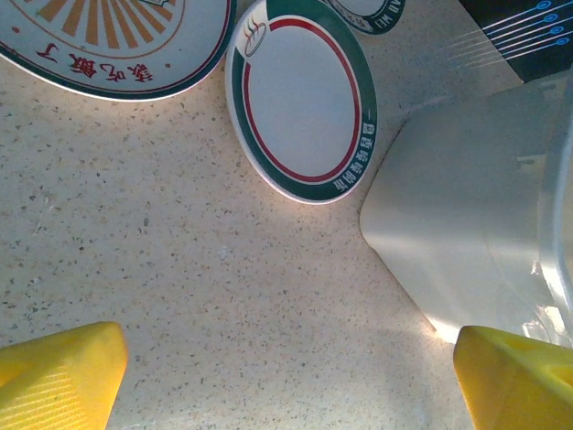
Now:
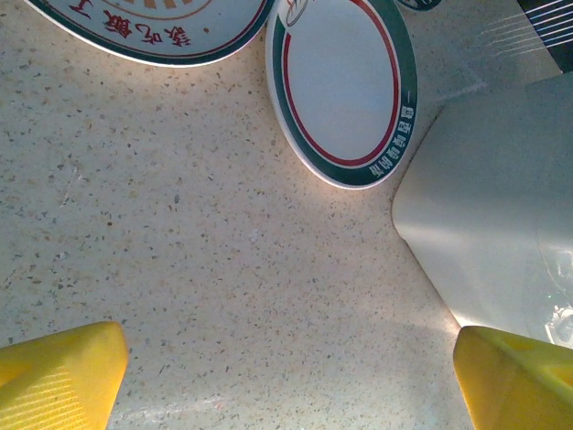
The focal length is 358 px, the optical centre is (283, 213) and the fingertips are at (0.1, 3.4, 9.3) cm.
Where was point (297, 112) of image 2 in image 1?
[259, 134]
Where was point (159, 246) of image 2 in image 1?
[130, 267]
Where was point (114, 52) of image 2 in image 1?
[80, 92]
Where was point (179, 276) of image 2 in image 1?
[151, 294]
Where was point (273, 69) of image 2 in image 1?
[233, 97]
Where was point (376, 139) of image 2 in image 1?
[339, 155]
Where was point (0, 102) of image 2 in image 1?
out of view
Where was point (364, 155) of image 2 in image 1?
[328, 171]
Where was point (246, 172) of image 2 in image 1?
[213, 193]
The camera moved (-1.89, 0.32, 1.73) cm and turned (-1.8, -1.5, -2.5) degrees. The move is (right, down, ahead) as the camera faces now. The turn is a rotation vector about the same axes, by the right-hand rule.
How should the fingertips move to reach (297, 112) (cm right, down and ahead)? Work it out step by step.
Match in image 1: (259, 134)
Lens distortion: small
Without the rotation = (259, 134) rotated by (1.8, 1.5, 2.5) degrees = (272, 121)
Parallax in x = 272 - 297 = -25 px
Pixels from centre = 272 - 283 = -11 px
Depth = (focal length * move right - pixels from centre * move ahead) / parallax = (358 * (-1.89) - (-11) * 1.73) / (-25) = (-676.62 - (-19.03)) / (-25) = -657.59 / (-25) = 26.3 cm
Right of the camera = (x - centre x) * depth / focal length = (297 - 283) * 26.3 / 358 = 1.0 cm
Down from the camera = (y - centre y) * depth / focal length = (112 - 213) * 26.3 / 358 = -7.4 cm
From the fingertips = (right, down, depth) - fingertips = (1.0, -7.4, 26.3) - (0.1, 3.4, 9.3) = (0.9, -10.8, 17.0) cm
Between the fingers? no
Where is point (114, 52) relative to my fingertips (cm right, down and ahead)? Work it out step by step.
Match in image 1: (80, 92)
Lens distortion: small
Without the rotation = (80, 92) rotated by (1.8, 1.5, 2.5) degrees = (96, 73)
Parallax in y = 73 - 52 = 21 px
Pixels from centre = 73 - 213 = -140 px
Depth = (focal length * move down - pixels from centre * move ahead) / parallax = (358 * 0.32 - (-140) * 1.73) / 21 = (114.56 - (-242.2)) / 21 = 356.76 / 21 = 17.0 cm
Right of the camera ~ -8.1 cm
Down from the camera ~ -7.8 cm
From the fingertips = (right, down, depth) - fingertips = (-8.1, -7.8, 17.0) - (0.1, 3.4, 9.3) = (-8.2, -11.2, 7.7) cm
Between the fingers? no
